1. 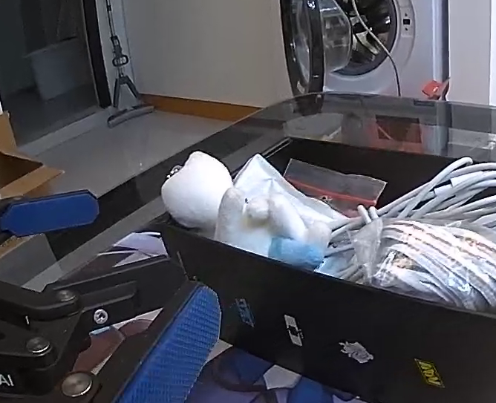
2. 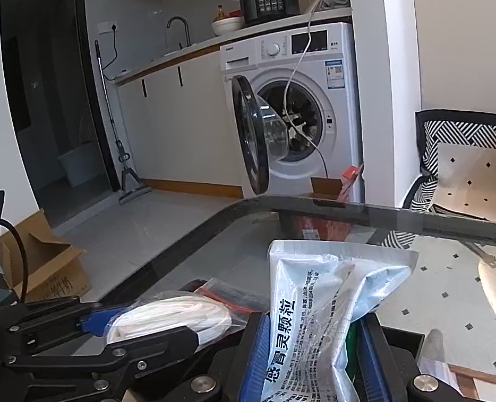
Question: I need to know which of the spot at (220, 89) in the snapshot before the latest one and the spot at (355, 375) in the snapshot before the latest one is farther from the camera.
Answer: That would be the spot at (220, 89) in the snapshot before the latest one.

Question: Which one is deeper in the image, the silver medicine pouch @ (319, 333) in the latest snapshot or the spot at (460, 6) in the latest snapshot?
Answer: the spot at (460, 6) in the latest snapshot

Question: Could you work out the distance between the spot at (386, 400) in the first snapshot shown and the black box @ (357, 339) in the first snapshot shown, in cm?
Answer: Roughly 4.1 cm in a straight line.

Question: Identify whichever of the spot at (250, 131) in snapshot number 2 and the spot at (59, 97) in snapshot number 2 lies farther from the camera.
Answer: The spot at (59, 97) in snapshot number 2 is the farther one.

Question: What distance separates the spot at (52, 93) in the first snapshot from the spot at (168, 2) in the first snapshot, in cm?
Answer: approx 168.2 cm

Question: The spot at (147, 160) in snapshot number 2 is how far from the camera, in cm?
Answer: Close to 230.1 cm.

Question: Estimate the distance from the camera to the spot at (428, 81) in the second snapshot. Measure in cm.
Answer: About 134.8 cm.

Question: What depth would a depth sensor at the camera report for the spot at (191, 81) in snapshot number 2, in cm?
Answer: Somewhere near 170.2 cm.

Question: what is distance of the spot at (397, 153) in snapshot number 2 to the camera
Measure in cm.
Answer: About 114.8 cm.

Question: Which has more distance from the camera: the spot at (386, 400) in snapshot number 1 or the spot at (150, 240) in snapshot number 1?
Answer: I'd go with the spot at (150, 240) in snapshot number 1.

